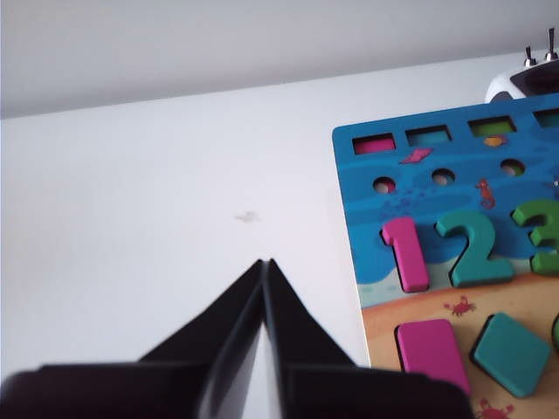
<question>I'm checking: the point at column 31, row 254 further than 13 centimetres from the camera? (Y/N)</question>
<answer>Y.</answer>
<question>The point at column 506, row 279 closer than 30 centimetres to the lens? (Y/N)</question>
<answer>Y.</answer>
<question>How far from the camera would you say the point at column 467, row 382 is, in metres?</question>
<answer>0.152 metres, roughly.</answer>
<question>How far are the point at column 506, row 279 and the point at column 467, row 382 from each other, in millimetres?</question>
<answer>Best guess: 51 millimetres.</answer>
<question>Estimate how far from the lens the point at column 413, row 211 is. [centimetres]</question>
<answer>About 20.4 centimetres.</answer>
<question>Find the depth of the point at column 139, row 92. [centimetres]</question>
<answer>48.2 centimetres, roughly.</answer>
